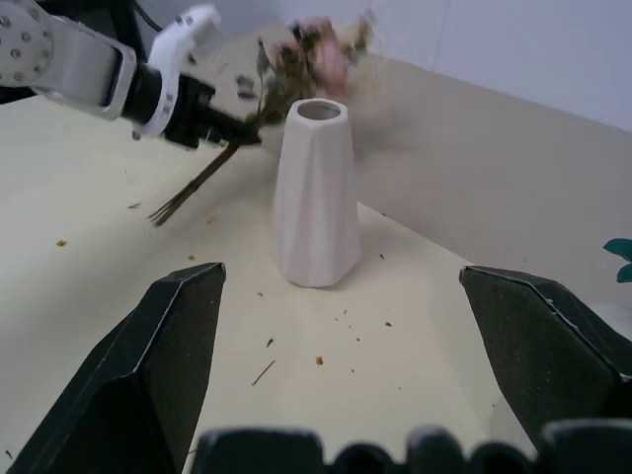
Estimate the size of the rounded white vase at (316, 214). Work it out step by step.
Real size: about 15.1 cm
Edges: (316, 99), (316, 286)
Apparent size = 286 - 99 = 187 px
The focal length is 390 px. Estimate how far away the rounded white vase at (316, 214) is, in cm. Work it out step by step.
Depth = focal length * real size / apparent size = 390 * 15.1 / 187 = 31.5 cm
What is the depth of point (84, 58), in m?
0.264
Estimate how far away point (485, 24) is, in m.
0.604
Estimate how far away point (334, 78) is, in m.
0.380
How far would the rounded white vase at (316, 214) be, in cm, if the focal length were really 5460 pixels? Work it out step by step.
Depth = focal length * real size / apparent size = 5460 * 15.1 / 187 = 440.9 cm
